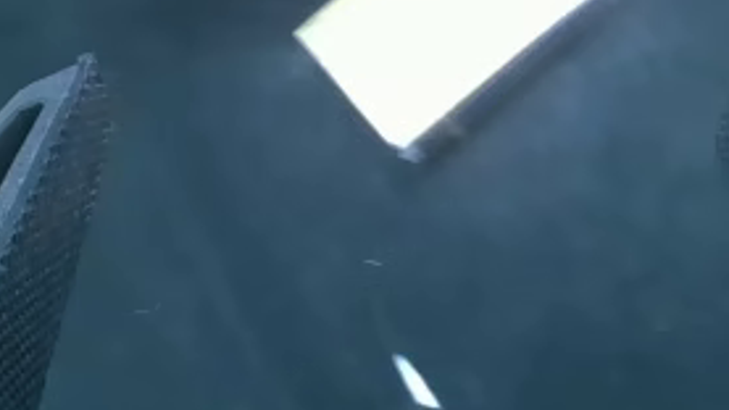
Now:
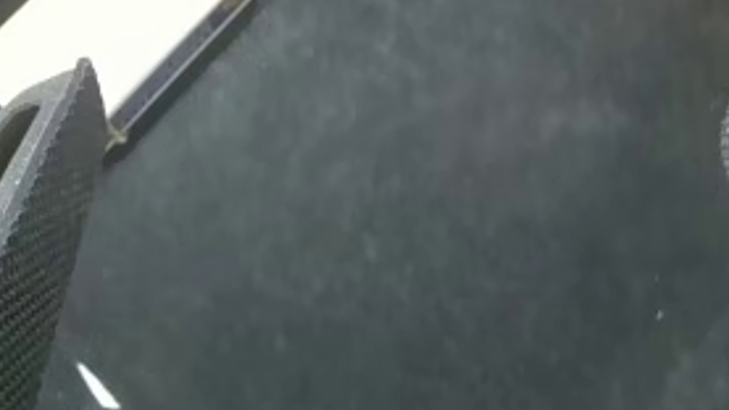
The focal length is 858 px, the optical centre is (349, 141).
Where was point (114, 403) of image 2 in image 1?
[433, 401]
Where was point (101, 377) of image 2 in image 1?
[422, 373]
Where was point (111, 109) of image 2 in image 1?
[449, 103]
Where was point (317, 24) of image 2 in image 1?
[681, 35]
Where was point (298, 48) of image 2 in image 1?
[658, 59]
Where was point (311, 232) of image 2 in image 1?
[658, 261]
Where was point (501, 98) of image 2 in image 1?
out of view
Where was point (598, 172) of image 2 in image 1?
out of view
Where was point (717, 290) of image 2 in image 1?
out of view
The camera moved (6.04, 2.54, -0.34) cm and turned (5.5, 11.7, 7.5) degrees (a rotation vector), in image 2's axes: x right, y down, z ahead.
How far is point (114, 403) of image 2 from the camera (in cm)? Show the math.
Match in image 1: (433, 401)
Lens distortion: small
Without the rotation = (433, 401) rotated by (-5.5, -11.7, -7.5) degrees = (297, 491)
Shift in x = 297 - 114 = 183 px
Pixels from centre = 297 - 349 = -52 px
Depth = (focal length * move right - pixels from centre * move ahead) / shift = (858 * 6.04 - (-52) * (-0.34)) / 183 = (5182.32 - 17.68) / 183 = 5164.64 / 183 = 28.2 cm
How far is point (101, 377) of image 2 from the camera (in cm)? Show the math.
Match in image 1: (422, 373)
Lens distortion: small
Without the rotation = (422, 373) rotated by (-5.5, -11.7, -7.5) degrees = (282, 464)
Shift in x = 282 - 101 = 181 px
Pixels from centre = 282 - 349 = -67 px
Depth = (focal length * move right - pixels from centre * move ahead) / shift = (858 * 6.04 - (-67) * (-0.34)) / 181 = (5182.32 - 22.78) / 181 = 5159.54 / 181 = 28.5 cm
